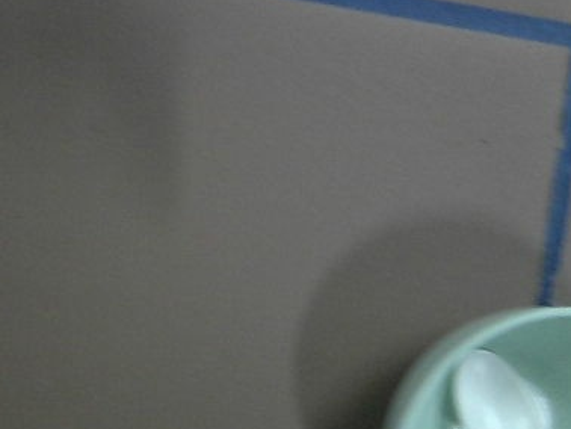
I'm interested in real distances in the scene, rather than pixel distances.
Distance of pixel (441, 189) relative to pixel (265, 372)?
-> 4 inches
Please report the distance between the lens and pixel (265, 372).
1: 123 inches
2: 56 inches
3: 12 inches
4: 26 inches
-> 3
How far from the camera would you say pixel (565, 136) is?
1: 27 inches
2: 12 inches
-> 2
